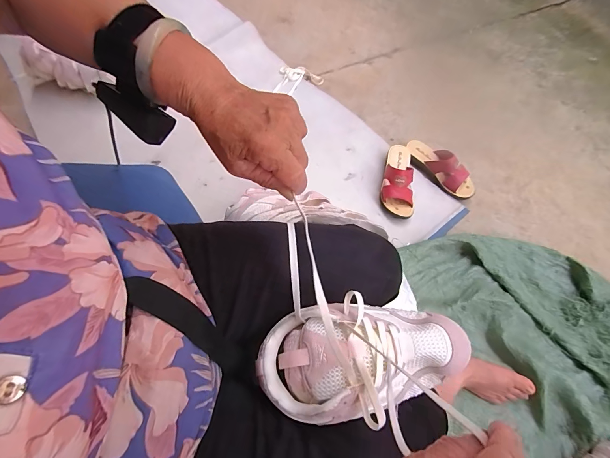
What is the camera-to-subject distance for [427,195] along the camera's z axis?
874 millimetres

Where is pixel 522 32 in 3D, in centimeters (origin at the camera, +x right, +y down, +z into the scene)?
(88.3, -79.3, 127.8)

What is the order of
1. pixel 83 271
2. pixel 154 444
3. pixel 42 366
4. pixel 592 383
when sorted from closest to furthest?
pixel 42 366 < pixel 83 271 < pixel 154 444 < pixel 592 383

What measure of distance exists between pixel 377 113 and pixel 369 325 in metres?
0.87

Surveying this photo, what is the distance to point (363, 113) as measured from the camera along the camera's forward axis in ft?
3.40

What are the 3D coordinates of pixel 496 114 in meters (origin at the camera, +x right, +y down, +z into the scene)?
(0.652, -0.388, 1.071)

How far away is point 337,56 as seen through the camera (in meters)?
1.18

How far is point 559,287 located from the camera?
76.2 cm

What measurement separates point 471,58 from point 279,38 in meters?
0.74

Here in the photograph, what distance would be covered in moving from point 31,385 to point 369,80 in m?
1.16

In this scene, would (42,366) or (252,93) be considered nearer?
(42,366)

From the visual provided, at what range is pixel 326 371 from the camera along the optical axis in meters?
0.31

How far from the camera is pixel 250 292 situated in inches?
14.38

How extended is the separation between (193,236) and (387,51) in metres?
1.12

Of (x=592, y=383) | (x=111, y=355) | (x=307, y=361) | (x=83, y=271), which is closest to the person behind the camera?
(x=83, y=271)

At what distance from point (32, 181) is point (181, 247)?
0.18 meters

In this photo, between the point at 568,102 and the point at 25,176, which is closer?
the point at 25,176

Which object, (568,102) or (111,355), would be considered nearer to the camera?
(111,355)

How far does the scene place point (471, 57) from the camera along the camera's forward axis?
1.21 m

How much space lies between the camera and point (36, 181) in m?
0.18

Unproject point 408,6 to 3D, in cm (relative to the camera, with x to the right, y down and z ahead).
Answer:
(44.1, -94.3, 133.9)

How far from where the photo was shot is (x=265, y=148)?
0.24m

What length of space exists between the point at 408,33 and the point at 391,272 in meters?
1.20
